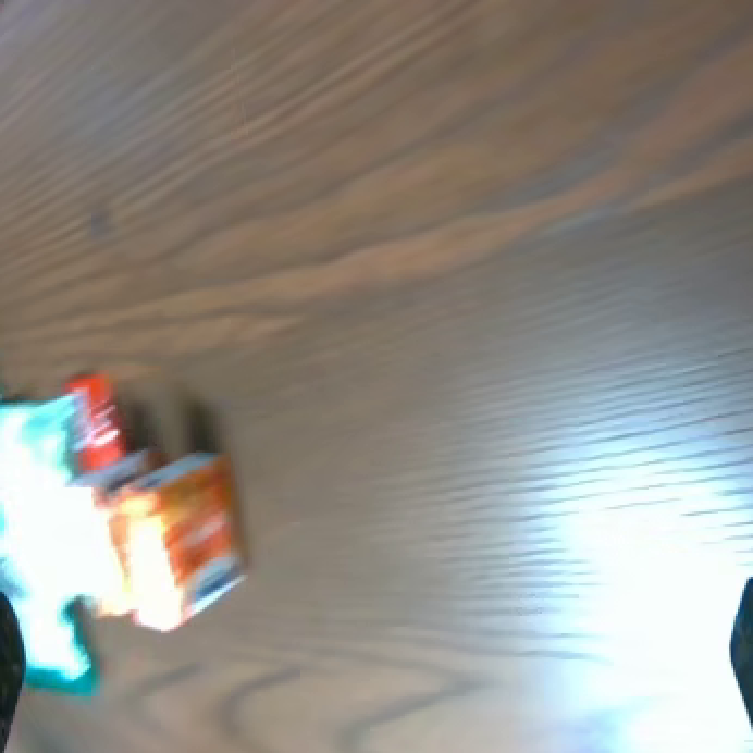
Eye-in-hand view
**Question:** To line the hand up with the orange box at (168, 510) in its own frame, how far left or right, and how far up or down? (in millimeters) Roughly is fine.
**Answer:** 95 millimeters left and 123 millimeters down

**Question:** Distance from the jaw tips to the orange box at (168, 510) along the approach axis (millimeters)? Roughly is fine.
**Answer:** roughly 212 millimeters

